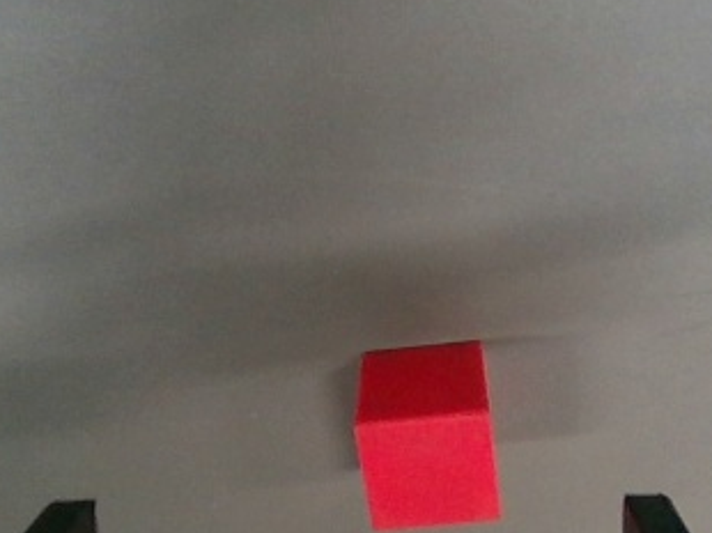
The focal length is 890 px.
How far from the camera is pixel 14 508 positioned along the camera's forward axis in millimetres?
297

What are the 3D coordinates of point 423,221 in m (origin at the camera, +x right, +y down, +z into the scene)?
(0.019, -0.012, 0.242)

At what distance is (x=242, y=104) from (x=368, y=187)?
4.0cm

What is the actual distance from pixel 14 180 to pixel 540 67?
0.468 ft

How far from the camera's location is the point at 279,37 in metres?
0.221

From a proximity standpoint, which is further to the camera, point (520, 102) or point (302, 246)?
point (302, 246)

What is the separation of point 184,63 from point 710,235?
0.148 metres

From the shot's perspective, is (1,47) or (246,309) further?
(246,309)

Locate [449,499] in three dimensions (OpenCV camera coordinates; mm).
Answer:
(25, 62, 242)

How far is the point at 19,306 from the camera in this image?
26.2cm

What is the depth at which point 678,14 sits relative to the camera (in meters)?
0.211

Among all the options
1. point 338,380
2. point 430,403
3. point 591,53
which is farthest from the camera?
point 338,380

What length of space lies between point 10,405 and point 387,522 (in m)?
0.120

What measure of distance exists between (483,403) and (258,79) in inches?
4.02

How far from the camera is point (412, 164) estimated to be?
23.4 centimetres

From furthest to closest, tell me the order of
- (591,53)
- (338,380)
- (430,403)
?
(338,380) → (430,403) → (591,53)

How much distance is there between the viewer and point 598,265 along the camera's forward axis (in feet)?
0.803

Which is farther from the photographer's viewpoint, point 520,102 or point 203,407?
point 203,407

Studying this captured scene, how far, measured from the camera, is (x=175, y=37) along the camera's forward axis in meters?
0.223

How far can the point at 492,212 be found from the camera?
23.9 centimetres

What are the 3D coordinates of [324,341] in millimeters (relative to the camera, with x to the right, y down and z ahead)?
(-8, 21, 261)

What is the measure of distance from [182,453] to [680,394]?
152 mm

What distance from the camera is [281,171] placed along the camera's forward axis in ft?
0.779
